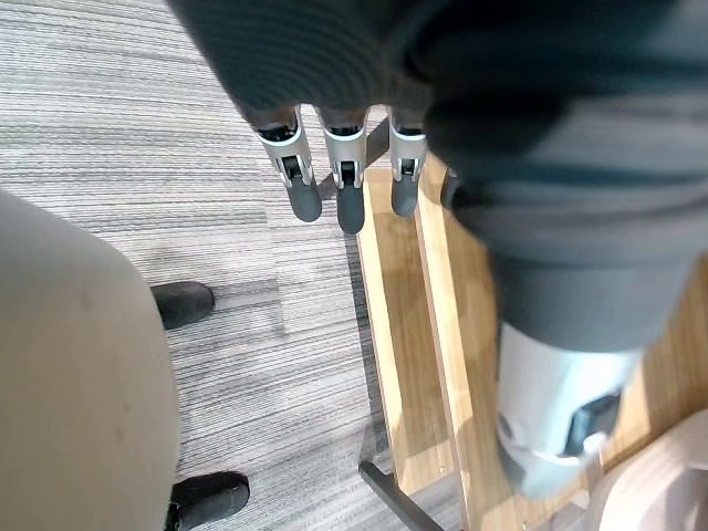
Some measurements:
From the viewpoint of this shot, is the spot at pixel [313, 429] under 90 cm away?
Yes
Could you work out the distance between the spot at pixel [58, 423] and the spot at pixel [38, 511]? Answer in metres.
0.024 m
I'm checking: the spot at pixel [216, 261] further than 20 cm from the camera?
Yes
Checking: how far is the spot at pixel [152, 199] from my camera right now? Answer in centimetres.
48.9 cm
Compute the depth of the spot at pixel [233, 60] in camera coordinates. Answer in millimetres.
62 mm
